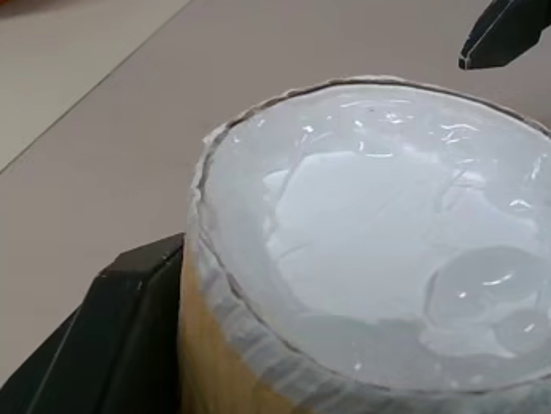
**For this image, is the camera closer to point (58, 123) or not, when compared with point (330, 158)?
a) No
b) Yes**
a)

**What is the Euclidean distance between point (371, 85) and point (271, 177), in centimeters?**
2.6 centimetres.

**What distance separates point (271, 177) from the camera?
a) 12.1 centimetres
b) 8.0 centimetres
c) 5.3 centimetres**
b)

